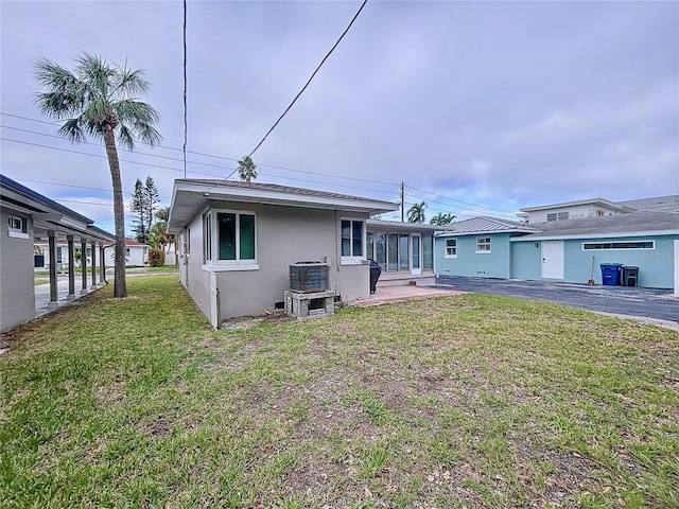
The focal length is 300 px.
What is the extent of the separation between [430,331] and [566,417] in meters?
2.85

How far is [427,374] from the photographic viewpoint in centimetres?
368

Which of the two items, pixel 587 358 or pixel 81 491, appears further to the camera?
pixel 587 358

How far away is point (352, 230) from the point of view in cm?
891

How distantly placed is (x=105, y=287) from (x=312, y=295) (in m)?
12.8

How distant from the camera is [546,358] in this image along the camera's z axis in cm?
418

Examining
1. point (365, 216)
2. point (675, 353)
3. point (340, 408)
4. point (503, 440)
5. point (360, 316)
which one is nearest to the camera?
point (503, 440)

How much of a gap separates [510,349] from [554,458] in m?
2.57

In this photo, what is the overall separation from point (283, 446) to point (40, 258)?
35.6 metres

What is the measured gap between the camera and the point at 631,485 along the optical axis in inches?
76.8

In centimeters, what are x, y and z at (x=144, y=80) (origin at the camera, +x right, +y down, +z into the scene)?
(-640, -574, 986)

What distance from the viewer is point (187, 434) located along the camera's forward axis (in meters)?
2.50

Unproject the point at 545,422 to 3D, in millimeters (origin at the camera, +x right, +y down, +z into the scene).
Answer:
(1823, 1486, 2648)

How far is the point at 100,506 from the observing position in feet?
5.93

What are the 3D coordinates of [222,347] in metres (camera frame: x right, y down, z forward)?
(-1.89, 1.50, 4.83)

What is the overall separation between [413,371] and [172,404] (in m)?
2.72

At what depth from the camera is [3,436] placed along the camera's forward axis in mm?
2494

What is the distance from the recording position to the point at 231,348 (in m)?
4.75

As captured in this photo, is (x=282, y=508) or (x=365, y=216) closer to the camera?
(x=282, y=508)

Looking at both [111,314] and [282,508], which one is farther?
[111,314]

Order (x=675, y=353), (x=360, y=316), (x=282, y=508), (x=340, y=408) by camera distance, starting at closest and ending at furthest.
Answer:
(x=282, y=508), (x=340, y=408), (x=675, y=353), (x=360, y=316)

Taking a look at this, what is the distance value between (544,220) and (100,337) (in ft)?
97.8

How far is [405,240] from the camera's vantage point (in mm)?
13812
